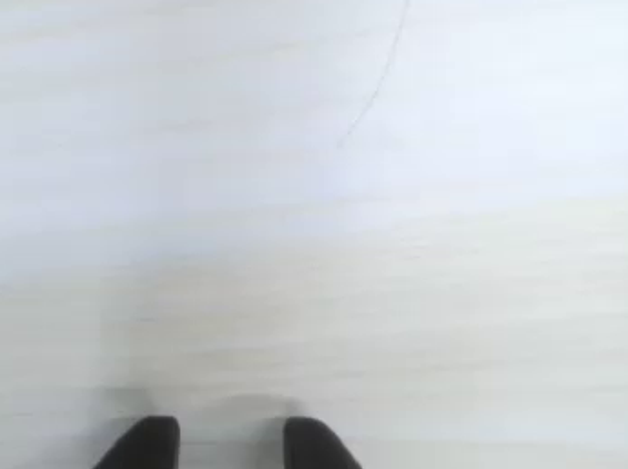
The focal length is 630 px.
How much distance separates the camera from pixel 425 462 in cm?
13.0

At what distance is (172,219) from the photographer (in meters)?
0.123

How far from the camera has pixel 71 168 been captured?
0.392 ft

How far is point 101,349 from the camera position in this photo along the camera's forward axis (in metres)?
0.119

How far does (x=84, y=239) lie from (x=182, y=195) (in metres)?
0.022

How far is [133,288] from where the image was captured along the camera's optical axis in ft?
0.397

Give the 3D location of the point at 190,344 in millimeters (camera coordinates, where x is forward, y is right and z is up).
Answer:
(123, -24, -22)

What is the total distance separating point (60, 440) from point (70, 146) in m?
0.059

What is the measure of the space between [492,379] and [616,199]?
0.135 feet

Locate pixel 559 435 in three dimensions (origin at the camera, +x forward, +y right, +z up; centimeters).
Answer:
(13.4, 4.5, -3.9)

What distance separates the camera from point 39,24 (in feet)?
0.390

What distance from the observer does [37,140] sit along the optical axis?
118 mm

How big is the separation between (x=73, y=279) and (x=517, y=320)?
87 millimetres

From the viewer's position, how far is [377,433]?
129 millimetres

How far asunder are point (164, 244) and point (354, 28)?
5.6 centimetres

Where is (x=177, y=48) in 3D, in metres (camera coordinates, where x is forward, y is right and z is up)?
(0.123, -0.027, 0.037)

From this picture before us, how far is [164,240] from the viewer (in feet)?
0.401

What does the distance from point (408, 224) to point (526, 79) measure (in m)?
0.035
